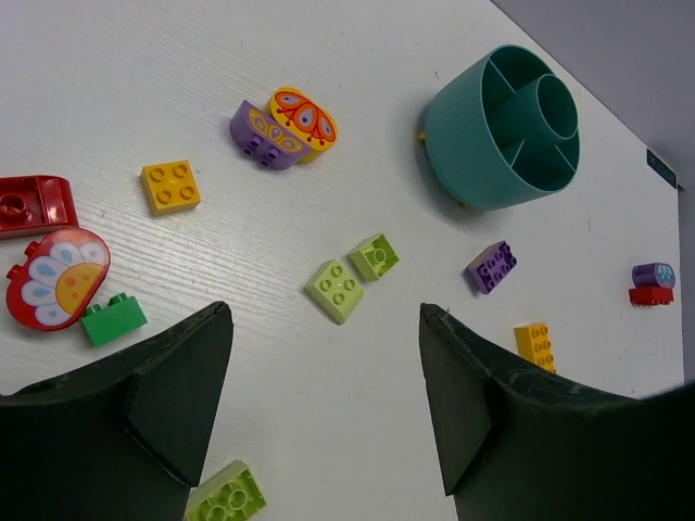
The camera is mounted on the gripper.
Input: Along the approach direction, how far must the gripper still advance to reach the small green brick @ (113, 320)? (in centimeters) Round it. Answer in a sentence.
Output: In the pointing direction, the distance still to close between the jaws and the small green brick @ (113, 320) is 5 cm.
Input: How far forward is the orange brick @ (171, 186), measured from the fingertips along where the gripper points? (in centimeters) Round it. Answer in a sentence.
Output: Looking down the gripper's axis, the fingertips are behind the orange brick @ (171, 186) by 15 cm.
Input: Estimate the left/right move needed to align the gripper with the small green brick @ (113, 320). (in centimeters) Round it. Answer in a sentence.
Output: The lateral shift required before the jaws line up with the small green brick @ (113, 320) is 13 cm to the left.
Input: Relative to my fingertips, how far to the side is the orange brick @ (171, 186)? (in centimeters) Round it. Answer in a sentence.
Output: Centering the tool tip on the orange brick @ (171, 186) calls for a sideways translation of 11 cm to the left.
